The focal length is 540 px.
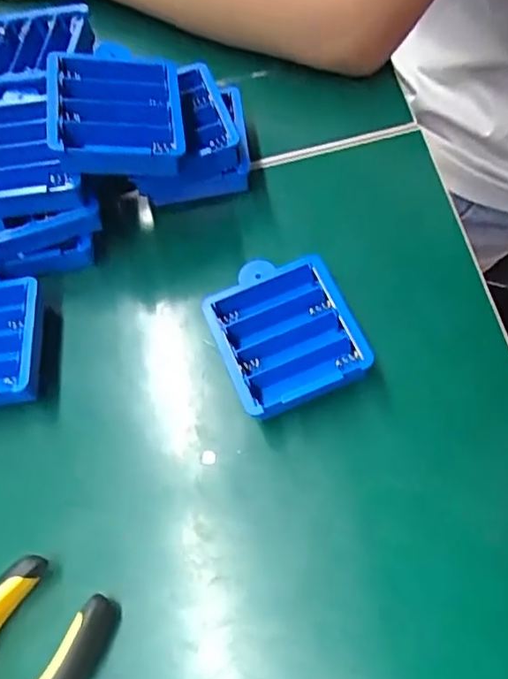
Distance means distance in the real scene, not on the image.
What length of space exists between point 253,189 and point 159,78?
0.07 m

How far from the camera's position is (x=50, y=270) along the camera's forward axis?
0.33 m

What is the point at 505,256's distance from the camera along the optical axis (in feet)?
1.93

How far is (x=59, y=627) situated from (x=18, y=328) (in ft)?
0.50

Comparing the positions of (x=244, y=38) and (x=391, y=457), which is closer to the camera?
(x=391, y=457)

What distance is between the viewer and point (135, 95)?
1.032 ft

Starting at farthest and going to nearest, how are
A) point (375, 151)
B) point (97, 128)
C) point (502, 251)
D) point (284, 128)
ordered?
point (502, 251) → point (284, 128) → point (375, 151) → point (97, 128)

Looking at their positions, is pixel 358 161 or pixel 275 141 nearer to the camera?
pixel 358 161

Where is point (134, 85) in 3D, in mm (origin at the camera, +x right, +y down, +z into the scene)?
(-58, -124, 318)

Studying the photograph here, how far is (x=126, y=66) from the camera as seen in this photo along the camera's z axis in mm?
325

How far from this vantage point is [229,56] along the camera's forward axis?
0.40 m

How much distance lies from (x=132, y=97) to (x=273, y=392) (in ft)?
0.55

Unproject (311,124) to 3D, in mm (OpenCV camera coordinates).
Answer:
(42, -138, 401)

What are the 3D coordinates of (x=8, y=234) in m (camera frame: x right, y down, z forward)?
(-0.124, -0.048, 0.308)

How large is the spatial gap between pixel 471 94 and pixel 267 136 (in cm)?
20.8

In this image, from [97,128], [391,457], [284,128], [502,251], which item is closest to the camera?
[391,457]

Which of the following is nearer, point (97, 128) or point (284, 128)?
point (97, 128)

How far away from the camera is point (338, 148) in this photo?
1.148 ft

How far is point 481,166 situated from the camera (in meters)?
0.52

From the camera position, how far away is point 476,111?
0.50 meters

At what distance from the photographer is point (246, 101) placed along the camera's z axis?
0.40m

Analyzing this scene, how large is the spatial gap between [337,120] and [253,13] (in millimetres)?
87

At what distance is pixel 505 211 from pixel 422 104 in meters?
0.13
